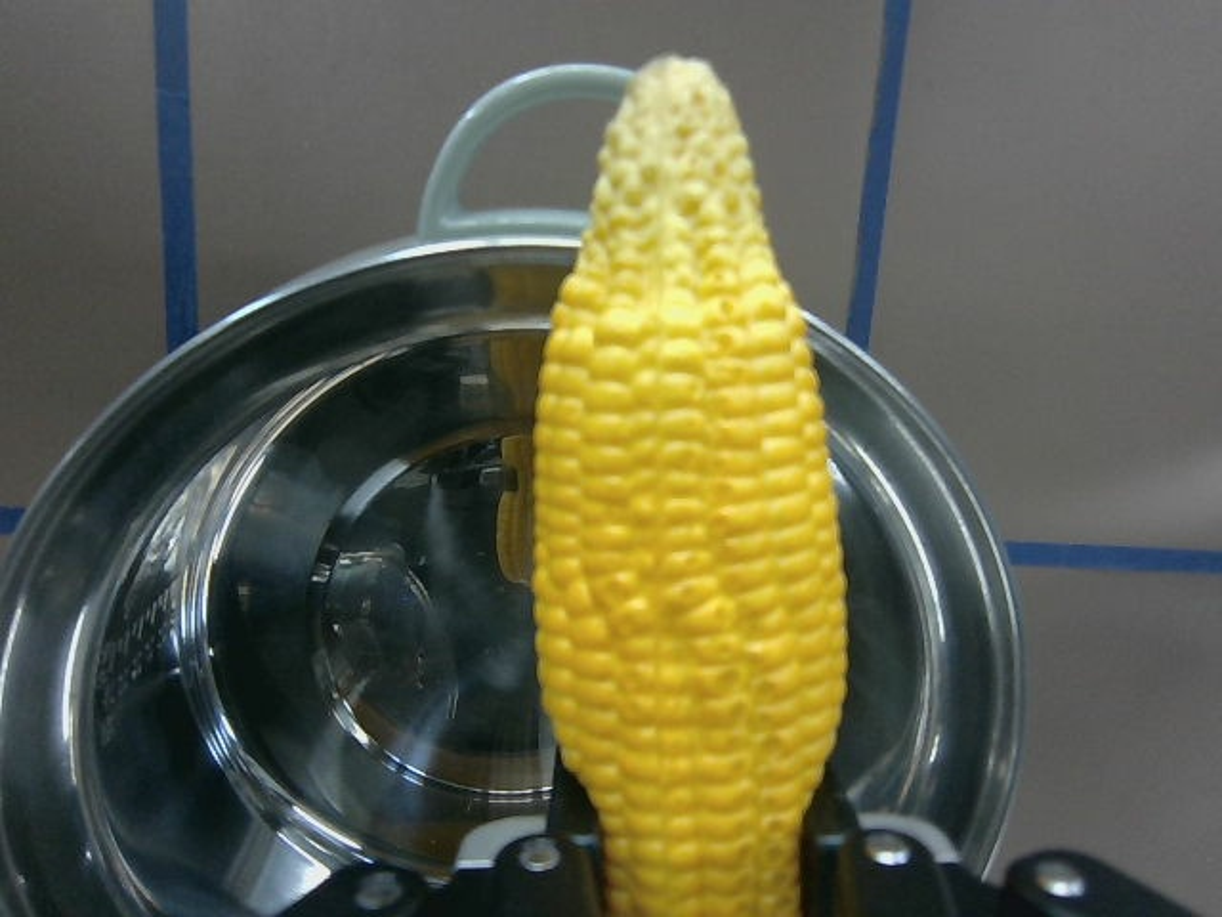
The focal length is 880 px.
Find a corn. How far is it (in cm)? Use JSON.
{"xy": [688, 537], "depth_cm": 12.1}
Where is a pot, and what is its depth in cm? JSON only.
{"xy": [289, 633], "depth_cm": 28.2}
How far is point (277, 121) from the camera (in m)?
0.289
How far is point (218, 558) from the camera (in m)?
0.252
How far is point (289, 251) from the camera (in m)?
0.298
